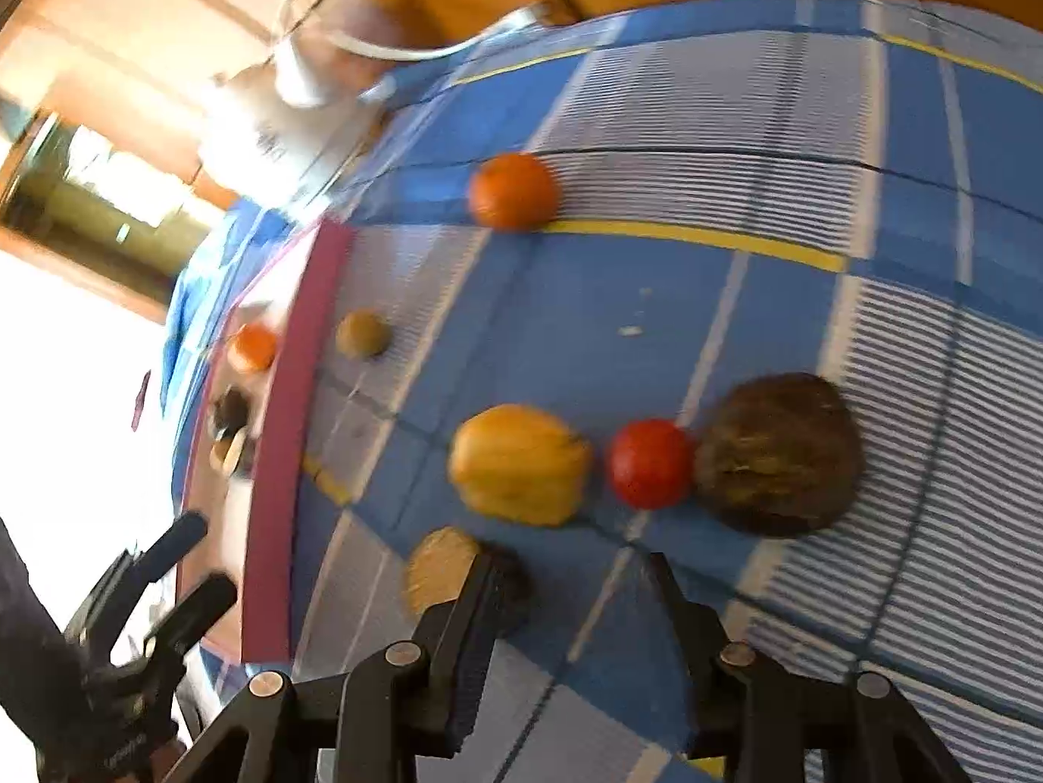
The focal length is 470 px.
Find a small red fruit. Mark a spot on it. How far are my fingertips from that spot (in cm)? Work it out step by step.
Where the fingertips would meet: at (572, 569), depth ≈ 12.9 cm
Small red fruit: at (651, 453), depth ≈ 12.3 cm
Forward = object depth − fingertip depth = 12.3 − 12.9 = -0.6 cm
Right of the fingertips ≈ 2.1 cm
Down from the fingertips ≈ -3.3 cm
Distance = √(forward² + right² + down²) = √((-0.6)² + 2.1² + (-3.3)²) = 4.0 cm
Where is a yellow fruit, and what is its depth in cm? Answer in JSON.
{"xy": [516, 463], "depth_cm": 13.7}
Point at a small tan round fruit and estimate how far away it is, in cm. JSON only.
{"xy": [360, 336], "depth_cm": 21.8}
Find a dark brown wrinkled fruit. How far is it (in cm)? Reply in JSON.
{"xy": [777, 453], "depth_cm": 10.2}
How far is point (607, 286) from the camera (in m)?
0.17
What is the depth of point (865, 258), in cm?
12.1
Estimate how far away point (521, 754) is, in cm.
13.5
